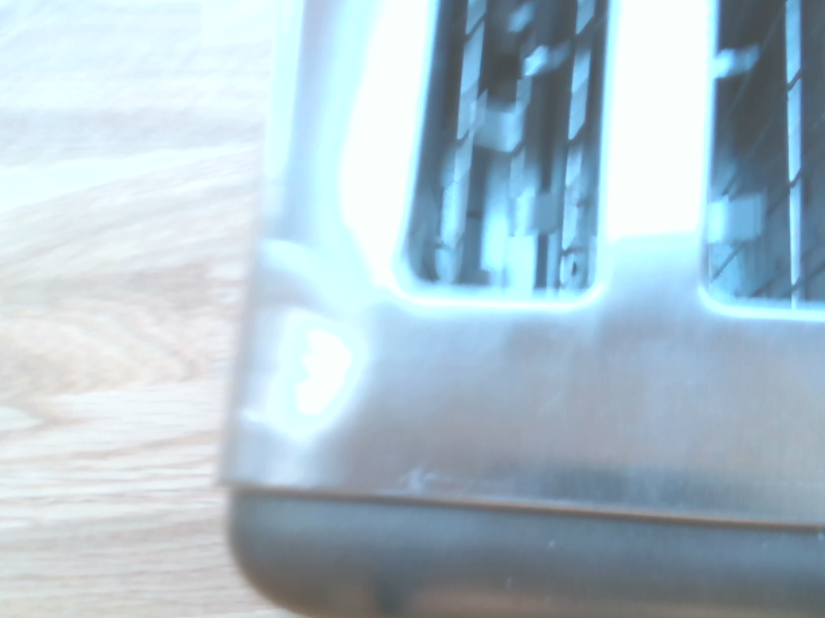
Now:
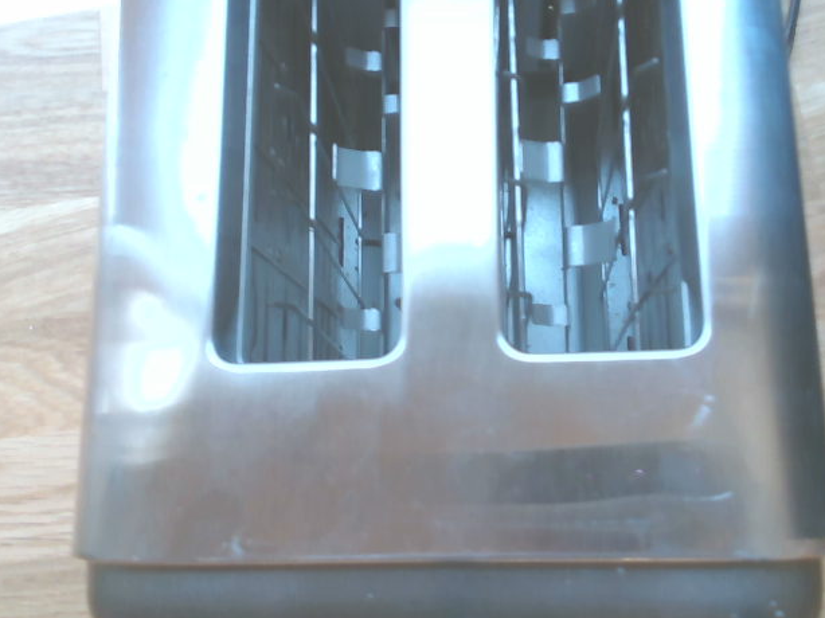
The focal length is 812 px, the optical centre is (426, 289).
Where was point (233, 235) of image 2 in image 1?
[435, 145]
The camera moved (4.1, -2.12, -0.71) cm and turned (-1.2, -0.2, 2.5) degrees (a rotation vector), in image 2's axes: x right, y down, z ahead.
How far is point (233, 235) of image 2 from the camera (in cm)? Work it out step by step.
Match in image 1: (435, 145)
Lens distortion: small
With the camera's turn undone = (435, 145) rotated by (1.2, 0.2, -2.5) degrees = (431, 127)
Parallax in x = 431 − 233 = 198 px
Pixels from centre = 431 − 426 = 5 px
Depth = (focal length × move right − pixels from centre × move ahead) ÷ parallax = (812 × 4.1 − 5 × (-0.71)) ÷ 198 = (3329.2 − (-3.55)) ÷ 198 = 3332.75 ÷ 198 = 16.8 cm
